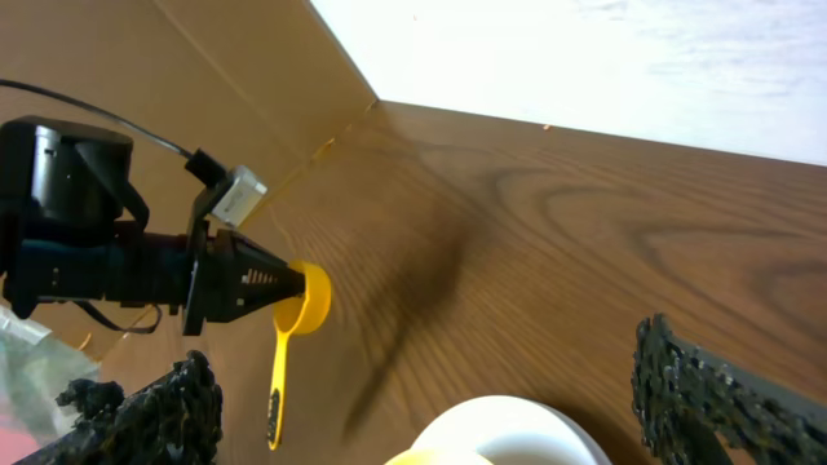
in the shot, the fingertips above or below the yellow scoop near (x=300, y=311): Below
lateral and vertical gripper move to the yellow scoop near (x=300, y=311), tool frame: Left: 9.5 cm and down: 14.1 cm
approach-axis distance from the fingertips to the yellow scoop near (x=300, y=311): 22.3 cm
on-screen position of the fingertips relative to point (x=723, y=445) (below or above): Above
